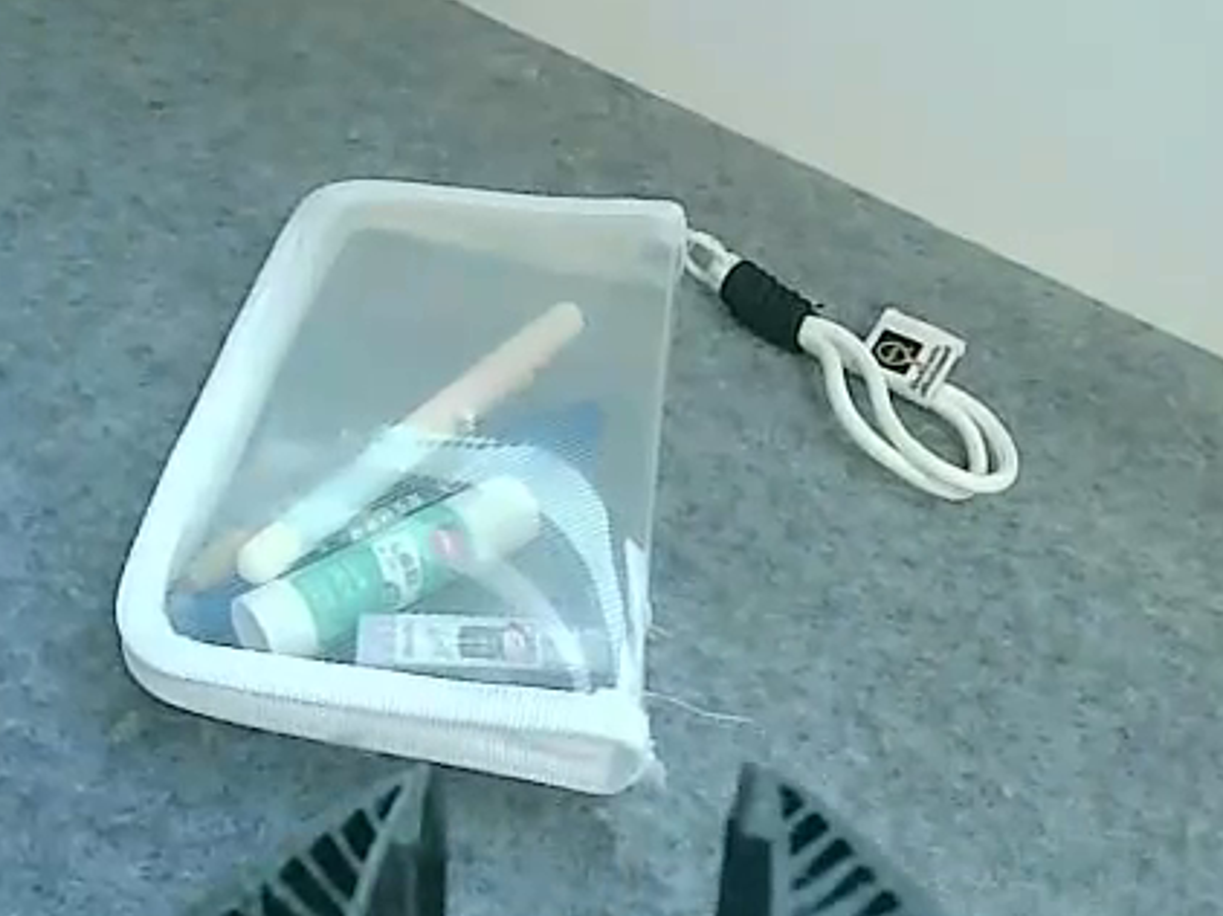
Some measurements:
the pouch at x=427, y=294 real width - 13.6 cm
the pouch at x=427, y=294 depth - 42.6 cm
